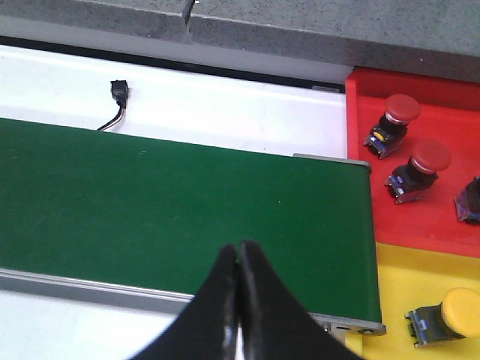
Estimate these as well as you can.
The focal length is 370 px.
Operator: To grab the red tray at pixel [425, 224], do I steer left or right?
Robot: Right
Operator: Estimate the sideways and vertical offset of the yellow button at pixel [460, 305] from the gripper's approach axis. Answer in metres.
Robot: Right 0.169 m and down 0.128 m
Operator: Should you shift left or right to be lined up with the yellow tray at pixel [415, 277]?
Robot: Right
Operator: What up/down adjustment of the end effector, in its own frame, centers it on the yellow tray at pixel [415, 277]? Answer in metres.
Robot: Down 0.161 m
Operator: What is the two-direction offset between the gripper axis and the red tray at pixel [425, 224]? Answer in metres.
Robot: Right 0.201 m and down 0.127 m
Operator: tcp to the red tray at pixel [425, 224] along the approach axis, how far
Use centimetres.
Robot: 26.6 cm
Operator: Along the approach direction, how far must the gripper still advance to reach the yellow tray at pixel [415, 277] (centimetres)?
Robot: 21.7 cm
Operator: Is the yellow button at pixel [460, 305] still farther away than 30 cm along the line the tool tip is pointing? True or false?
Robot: False
